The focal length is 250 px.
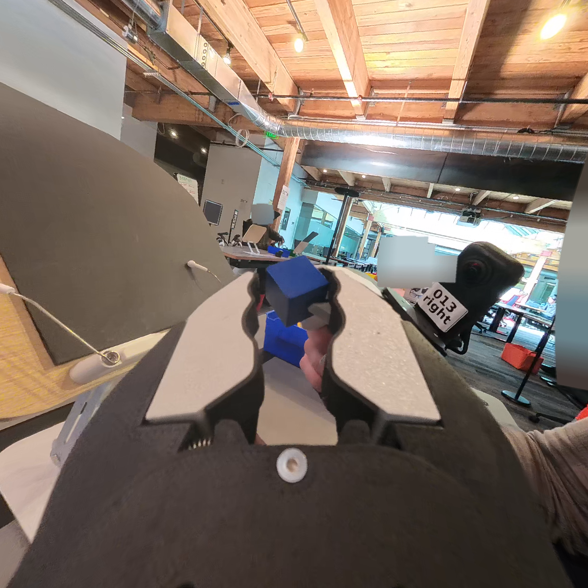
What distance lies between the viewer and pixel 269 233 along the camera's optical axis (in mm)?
3419

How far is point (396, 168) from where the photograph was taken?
4.044 m

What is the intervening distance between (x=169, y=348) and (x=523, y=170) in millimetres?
4833

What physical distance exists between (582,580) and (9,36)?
5.152 m

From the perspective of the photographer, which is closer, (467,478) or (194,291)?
(467,478)

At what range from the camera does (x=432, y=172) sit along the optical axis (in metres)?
3.831

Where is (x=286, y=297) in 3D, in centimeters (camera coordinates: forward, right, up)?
(12.1, -0.4, -0.2)

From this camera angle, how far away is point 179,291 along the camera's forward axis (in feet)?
0.982

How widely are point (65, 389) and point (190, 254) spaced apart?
224 millimetres

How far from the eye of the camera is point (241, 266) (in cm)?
258.7

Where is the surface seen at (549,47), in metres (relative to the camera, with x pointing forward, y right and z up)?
(2.462, 2.554, 2.465)

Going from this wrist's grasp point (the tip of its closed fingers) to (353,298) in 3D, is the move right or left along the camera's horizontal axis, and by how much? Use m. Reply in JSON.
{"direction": "right", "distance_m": 0.025}

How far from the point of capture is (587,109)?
2.679 m

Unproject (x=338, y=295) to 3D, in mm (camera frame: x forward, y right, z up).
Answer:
(105, 19, -1)

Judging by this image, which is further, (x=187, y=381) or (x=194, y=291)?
(x=194, y=291)

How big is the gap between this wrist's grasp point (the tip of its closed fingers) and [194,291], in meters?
0.220

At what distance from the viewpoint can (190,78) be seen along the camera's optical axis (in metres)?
4.241

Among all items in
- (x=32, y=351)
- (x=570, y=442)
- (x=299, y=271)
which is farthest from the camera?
(x=570, y=442)

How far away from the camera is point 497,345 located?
474.4 centimetres

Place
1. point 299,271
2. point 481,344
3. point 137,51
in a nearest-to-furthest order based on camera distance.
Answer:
1. point 299,271
2. point 137,51
3. point 481,344

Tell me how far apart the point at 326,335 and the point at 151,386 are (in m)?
0.165

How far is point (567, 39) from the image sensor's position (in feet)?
7.722

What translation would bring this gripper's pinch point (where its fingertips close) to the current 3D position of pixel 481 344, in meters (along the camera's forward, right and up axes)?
(4.399, 3.458, -0.943)

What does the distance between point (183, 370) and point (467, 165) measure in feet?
15.652

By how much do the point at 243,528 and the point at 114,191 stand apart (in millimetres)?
366

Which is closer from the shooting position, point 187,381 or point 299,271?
point 187,381

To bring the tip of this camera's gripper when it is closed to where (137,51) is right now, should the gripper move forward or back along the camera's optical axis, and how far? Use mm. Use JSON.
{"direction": "forward", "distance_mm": 3397}
